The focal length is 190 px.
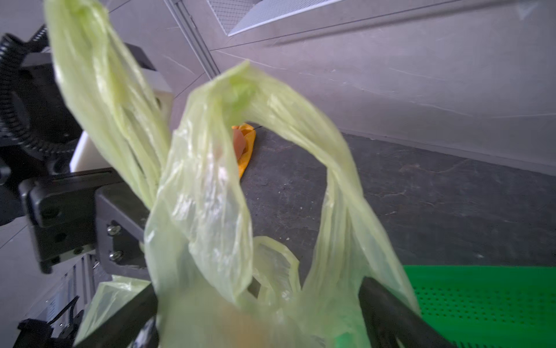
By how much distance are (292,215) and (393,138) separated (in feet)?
0.895

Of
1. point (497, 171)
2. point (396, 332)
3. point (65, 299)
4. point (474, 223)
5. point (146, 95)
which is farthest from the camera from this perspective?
point (65, 299)

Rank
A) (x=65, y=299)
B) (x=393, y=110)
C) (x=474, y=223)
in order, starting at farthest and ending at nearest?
(x=65, y=299) > (x=393, y=110) > (x=474, y=223)

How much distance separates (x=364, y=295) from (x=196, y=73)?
31.84 inches

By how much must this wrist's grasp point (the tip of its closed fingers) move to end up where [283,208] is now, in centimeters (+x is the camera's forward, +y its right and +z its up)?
(34.2, 3.5, -2.0)

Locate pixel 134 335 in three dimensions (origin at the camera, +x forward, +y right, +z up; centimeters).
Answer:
(7.0, -4.8, -5.4)

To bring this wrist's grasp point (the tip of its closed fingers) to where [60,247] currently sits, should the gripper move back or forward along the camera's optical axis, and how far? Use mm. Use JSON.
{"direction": "forward", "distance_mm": 32}

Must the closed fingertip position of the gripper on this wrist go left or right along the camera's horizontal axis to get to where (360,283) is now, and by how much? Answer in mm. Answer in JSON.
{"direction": "right", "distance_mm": 41}

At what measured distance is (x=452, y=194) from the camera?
0.318 metres

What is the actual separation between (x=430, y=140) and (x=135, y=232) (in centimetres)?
49.9

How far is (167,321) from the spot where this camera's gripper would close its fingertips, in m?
0.045

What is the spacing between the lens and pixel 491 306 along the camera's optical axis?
19.4cm

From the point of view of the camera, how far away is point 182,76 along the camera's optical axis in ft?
2.266

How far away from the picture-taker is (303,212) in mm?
411

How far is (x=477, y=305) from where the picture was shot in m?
0.198

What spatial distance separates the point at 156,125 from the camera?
3.71 inches

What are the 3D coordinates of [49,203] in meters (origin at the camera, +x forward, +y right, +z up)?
(0.111, -0.124, -0.015)

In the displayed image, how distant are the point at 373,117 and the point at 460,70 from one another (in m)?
0.159

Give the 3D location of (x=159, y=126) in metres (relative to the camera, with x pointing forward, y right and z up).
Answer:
(0.095, -0.053, 0.022)

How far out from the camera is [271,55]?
52.0 cm

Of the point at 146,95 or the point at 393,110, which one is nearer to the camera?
the point at 146,95

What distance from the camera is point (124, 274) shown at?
133 millimetres

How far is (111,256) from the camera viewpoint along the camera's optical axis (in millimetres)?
133

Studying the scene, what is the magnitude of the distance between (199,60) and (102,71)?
0.742 meters

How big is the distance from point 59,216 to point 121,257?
4.2 centimetres

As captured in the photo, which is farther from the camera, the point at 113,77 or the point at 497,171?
the point at 497,171

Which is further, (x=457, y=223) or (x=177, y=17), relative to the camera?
(x=177, y=17)
